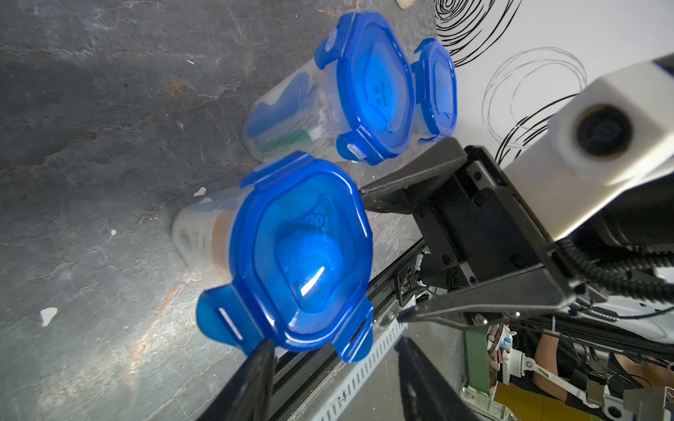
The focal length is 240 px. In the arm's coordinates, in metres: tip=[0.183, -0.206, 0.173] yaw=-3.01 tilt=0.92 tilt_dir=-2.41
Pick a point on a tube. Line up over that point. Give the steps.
Tube: pixel (289, 142)
Spot straight below the gripper: (308, 332)
Error right in the image ≈ 0.048 m, after correcting for the viewing angle (in raw pixels, the point is left of the landing spot)
Error up in the image ≈ 0.105 m
Image right, in the arm's axes = (cos(yaw), sin(yaw)) = (cos(-3.01), sin(-3.01)) = (-0.991, -0.131)
Image up, in the arm's axes = (-sin(yaw), cos(yaw)) = (0.131, -0.991)
Move = error right × image right + error up × image up = 0.048 × (-0.991, -0.131) + 0.105 × (0.131, -0.991) = (-0.034, -0.110) m
New position = tip + move = (0.183, -0.206) + (-0.034, -0.110) = (0.149, -0.316) m
Length of the move = √((-0.034)² + (-0.110)²) = 0.115 m
Lined up before moving (within 0.02 m)? 0.115 ≥ 0.02, so no
